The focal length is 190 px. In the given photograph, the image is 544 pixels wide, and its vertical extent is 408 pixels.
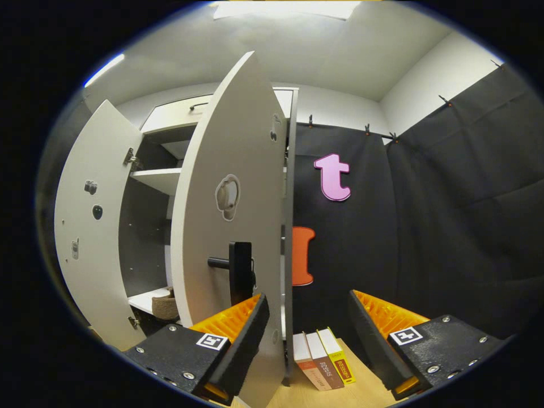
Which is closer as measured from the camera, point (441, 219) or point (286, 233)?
point (286, 233)

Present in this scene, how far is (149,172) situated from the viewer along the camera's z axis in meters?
0.436

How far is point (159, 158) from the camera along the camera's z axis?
588 millimetres

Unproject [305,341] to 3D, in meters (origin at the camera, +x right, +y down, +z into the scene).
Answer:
(0.073, 0.457, 0.380)

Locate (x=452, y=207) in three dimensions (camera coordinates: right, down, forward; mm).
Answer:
(728, 8, 464)

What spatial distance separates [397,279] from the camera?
664 millimetres

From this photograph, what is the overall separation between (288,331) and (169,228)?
0.646m

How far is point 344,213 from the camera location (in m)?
0.783

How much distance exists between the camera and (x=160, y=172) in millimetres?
431

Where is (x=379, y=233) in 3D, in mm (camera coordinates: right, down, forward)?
(503, 158, 738)

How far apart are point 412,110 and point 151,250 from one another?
2.158 metres

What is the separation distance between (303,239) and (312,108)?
61.25 inches

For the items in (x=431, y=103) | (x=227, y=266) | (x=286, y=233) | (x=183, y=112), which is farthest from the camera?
(x=431, y=103)

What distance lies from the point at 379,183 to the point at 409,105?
4.083ft

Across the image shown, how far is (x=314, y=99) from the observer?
5.392 ft

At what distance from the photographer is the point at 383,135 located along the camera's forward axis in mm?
925

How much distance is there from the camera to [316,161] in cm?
86.0

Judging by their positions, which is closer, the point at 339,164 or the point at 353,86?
the point at 339,164

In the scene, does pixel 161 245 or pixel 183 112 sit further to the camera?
pixel 161 245

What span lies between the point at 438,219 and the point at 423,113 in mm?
1208

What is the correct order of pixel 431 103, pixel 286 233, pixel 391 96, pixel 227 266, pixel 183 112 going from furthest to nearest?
pixel 391 96, pixel 431 103, pixel 183 112, pixel 286 233, pixel 227 266

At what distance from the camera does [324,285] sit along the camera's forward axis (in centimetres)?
70.3

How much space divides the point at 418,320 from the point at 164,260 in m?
0.837
